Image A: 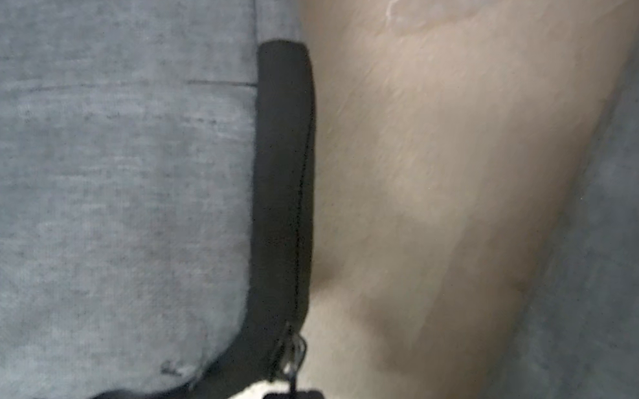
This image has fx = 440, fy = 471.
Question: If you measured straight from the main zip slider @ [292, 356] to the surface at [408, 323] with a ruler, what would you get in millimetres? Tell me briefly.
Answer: Around 44 millimeters, point to point.

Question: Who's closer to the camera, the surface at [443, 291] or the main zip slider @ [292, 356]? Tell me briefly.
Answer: The main zip slider @ [292, 356] sits closer.

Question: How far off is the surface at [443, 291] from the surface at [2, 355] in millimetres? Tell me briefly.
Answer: Around 111 millimeters, point to point.

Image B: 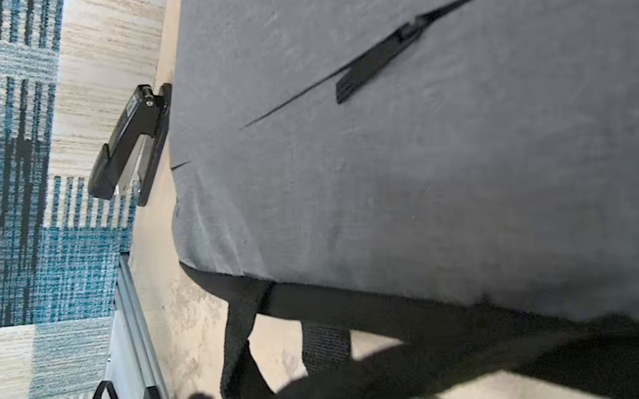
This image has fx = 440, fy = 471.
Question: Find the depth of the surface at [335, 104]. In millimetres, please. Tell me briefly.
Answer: Estimated at 162 millimeters.

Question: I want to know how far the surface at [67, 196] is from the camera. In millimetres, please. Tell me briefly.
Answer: It's 553 millimeters away.

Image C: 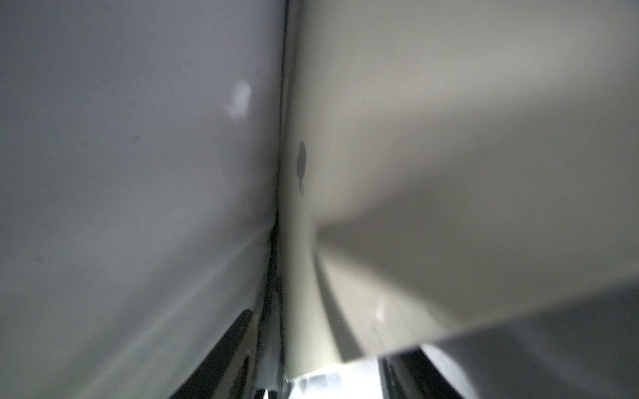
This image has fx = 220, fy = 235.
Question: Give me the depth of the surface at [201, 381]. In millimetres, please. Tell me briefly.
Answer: It's about 61 millimeters away.

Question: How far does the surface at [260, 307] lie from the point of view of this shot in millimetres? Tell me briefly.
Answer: I'd estimate 205 millimeters.

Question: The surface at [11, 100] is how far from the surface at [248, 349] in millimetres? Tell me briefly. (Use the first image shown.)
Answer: Best guess: 74 millimeters.

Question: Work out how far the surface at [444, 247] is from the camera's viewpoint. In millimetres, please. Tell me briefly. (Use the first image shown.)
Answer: Looks like 129 millimeters.

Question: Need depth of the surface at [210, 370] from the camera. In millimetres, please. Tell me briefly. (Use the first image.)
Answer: Looks like 99 millimeters.

